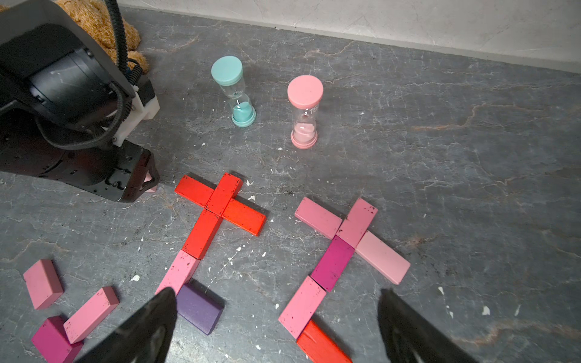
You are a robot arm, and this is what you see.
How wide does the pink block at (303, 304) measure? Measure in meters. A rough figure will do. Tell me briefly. Maybe 0.03 m.
